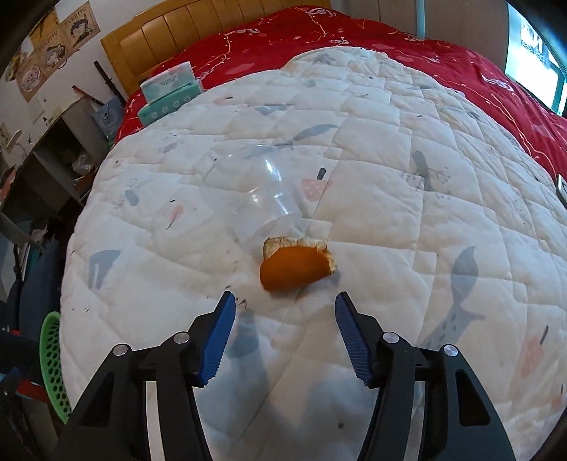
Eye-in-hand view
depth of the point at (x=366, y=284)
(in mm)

The point at (x=366, y=284) appears at a camera distance of 121 millimeters.

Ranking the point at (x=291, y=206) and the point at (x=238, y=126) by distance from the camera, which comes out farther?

Of the point at (x=291, y=206) and the point at (x=238, y=126), the more distant from the viewpoint is the point at (x=238, y=126).

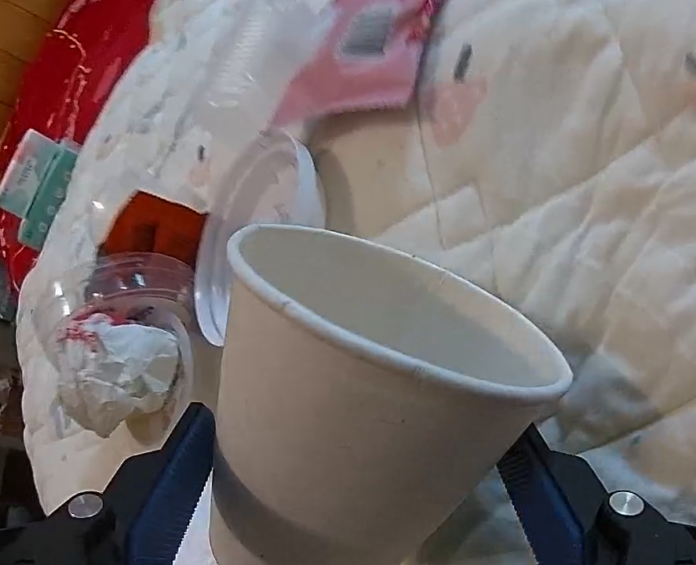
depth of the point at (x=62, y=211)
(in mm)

The point at (x=62, y=211) appears at a camera distance of 557 millimeters.

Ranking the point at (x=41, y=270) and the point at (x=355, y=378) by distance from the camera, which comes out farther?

Of the point at (x=41, y=270) and the point at (x=355, y=378), the more distant from the viewpoint is the point at (x=41, y=270).

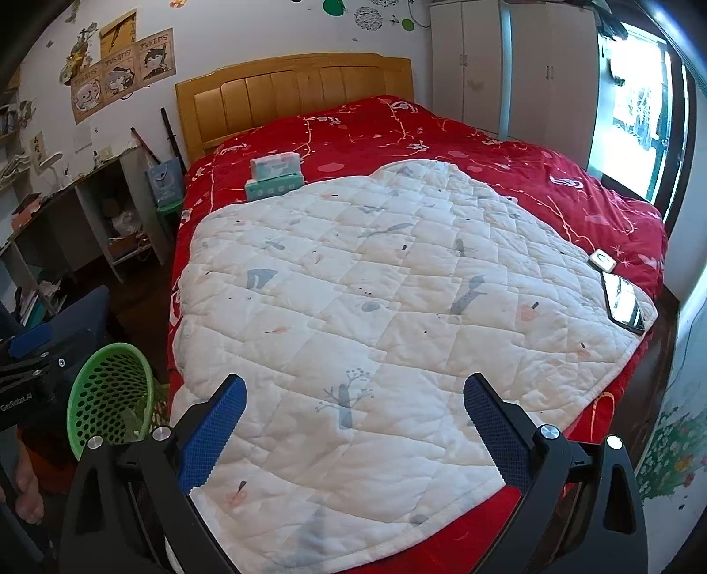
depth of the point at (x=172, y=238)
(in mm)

The point at (x=172, y=238) appears at a camera distance of 1563 millimeters.

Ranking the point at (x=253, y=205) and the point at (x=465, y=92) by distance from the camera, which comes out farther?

Of the point at (x=253, y=205) and the point at (x=465, y=92), the more distant from the viewpoint is the point at (x=465, y=92).

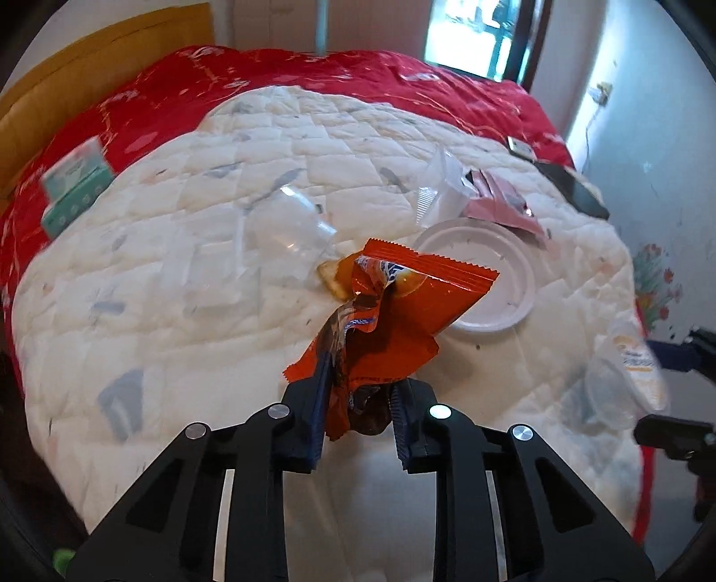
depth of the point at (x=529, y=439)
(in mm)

The point at (x=529, y=439) appears at a camera distance of 60 millimeters.

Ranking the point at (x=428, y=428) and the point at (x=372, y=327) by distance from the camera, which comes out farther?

Of the point at (x=428, y=428) and the point at (x=372, y=327), the more distant from the viewpoint is the point at (x=372, y=327).

